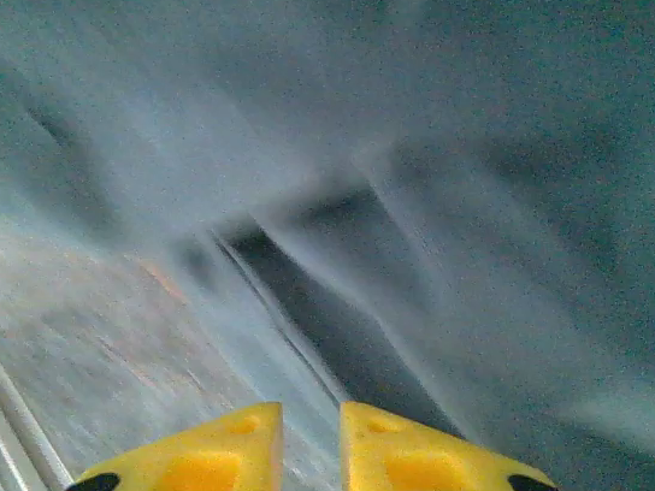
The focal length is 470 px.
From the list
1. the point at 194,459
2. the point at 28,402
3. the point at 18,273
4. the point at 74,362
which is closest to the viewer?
the point at 194,459

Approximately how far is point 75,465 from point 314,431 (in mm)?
150

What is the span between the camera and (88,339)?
22.9 cm

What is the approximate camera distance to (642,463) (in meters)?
0.106

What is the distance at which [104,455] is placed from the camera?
0.216m

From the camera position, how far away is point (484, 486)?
0.204 feet

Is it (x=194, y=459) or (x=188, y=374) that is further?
(x=188, y=374)

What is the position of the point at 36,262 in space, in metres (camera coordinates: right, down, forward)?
(-0.168, 0.010, 0.265)

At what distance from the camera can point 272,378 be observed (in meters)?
0.162

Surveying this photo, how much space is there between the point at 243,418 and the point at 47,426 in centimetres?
21.9

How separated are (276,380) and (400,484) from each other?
92 mm

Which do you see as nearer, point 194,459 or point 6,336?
point 194,459

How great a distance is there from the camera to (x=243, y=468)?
0.066 m

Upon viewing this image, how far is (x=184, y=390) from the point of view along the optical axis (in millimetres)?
189

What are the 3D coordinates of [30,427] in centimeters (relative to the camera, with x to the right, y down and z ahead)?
(-16.4, 10.1, 25.1)

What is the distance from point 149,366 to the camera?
0.203 metres

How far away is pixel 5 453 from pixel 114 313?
130mm

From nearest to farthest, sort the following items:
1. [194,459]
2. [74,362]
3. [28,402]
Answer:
[194,459] → [74,362] → [28,402]

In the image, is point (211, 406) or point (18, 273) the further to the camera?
point (18, 273)

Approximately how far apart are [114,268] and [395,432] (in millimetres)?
186

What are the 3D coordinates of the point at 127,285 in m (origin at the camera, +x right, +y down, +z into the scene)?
(-0.094, 0.019, 0.216)

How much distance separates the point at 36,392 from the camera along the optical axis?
0.825 feet

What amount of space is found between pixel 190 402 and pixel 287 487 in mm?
54
